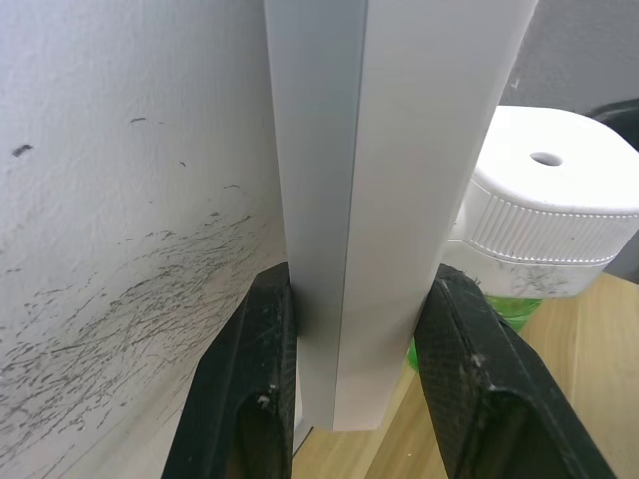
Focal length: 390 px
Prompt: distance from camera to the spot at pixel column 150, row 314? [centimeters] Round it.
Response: 11 centimeters

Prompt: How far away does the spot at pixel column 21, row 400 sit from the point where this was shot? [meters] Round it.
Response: 0.09 meters

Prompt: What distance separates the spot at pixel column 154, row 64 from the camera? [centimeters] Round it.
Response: 8 centimeters

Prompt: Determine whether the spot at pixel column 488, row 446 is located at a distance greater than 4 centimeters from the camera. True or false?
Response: True

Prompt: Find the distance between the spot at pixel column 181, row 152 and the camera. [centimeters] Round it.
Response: 9 centimeters

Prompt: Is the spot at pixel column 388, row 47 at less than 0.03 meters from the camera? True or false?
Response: False

